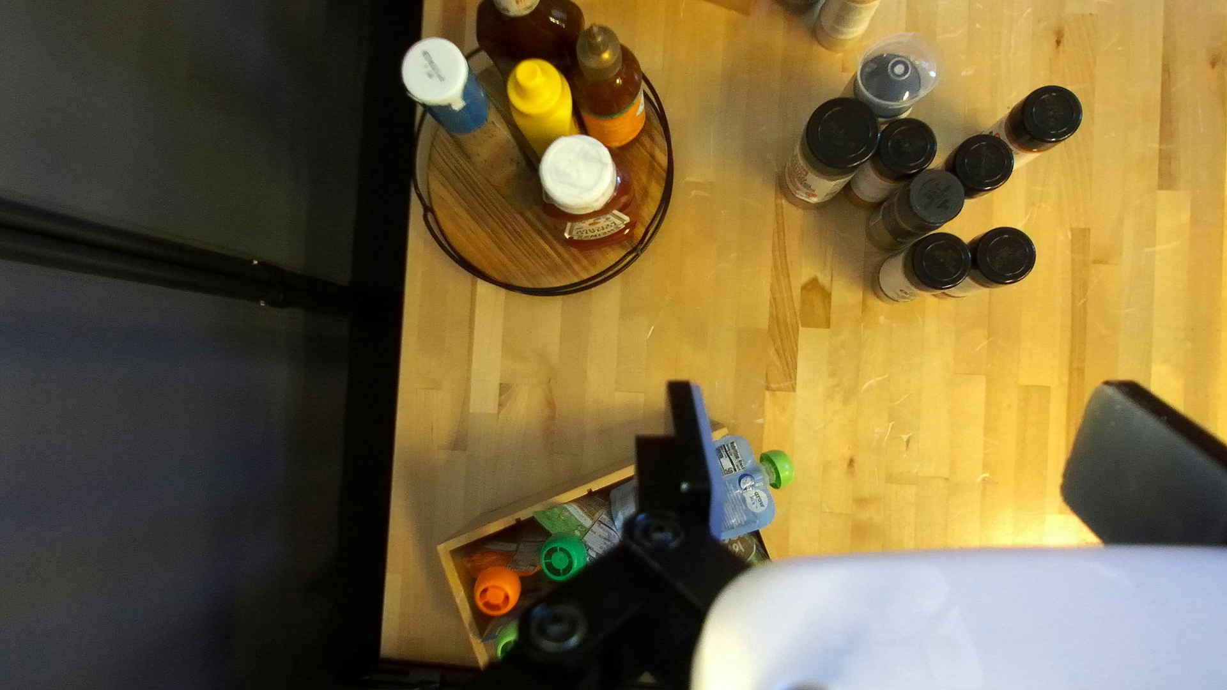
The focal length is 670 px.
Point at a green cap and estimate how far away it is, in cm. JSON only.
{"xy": [564, 554], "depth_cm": 47.9}
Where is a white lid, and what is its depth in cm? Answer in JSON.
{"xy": [577, 171], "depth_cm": 47.4}
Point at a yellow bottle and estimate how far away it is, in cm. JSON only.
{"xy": [539, 92], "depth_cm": 48.2}
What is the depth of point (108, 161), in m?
0.522
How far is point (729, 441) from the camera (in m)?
0.551
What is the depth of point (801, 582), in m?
0.078
